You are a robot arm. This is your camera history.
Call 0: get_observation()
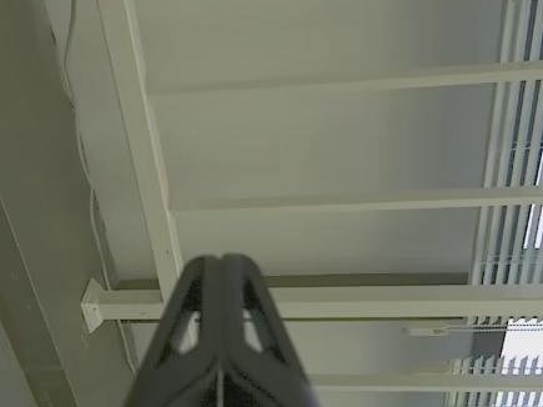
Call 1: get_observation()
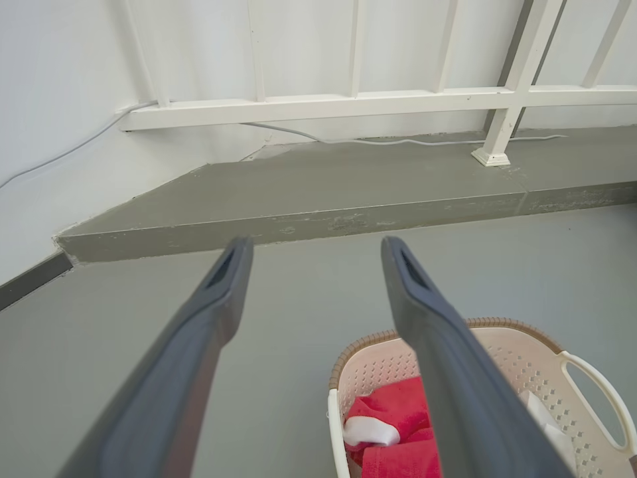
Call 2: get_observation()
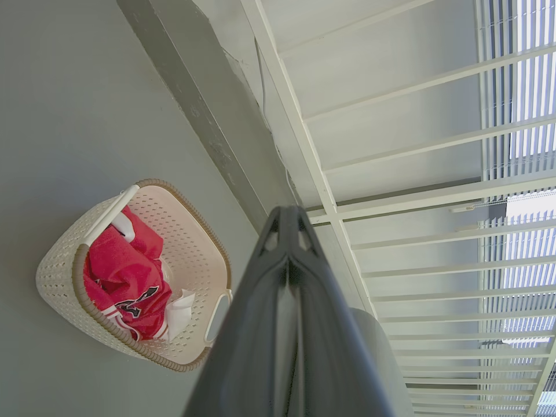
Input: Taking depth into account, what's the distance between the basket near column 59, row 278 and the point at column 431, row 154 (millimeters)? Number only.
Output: 1122
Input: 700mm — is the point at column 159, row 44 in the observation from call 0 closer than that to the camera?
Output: no
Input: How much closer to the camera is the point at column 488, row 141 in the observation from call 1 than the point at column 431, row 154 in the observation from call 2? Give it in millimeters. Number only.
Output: 183
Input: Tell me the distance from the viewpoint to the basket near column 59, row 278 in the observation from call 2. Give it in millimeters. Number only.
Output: 348
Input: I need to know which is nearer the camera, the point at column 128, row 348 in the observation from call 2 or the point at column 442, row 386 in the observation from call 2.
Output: point at column 128, row 348 in the observation from call 2
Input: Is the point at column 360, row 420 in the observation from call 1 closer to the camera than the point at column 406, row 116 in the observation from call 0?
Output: yes
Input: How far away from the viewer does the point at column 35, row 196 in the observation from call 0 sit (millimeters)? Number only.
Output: 899
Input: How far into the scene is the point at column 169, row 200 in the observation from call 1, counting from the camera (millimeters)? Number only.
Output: 715
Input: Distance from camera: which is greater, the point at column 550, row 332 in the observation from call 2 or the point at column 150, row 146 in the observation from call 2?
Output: point at column 550, row 332 in the observation from call 2
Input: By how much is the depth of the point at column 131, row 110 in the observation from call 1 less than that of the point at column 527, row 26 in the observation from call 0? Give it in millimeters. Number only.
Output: 319
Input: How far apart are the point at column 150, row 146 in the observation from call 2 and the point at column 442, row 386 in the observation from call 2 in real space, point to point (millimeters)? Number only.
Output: 1951
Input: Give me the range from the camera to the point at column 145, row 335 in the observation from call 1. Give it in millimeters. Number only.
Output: 552
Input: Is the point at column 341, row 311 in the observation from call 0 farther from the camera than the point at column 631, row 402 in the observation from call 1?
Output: yes
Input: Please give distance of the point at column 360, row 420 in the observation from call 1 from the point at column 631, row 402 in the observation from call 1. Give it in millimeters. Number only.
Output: 440
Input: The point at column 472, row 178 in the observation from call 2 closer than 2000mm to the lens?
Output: yes
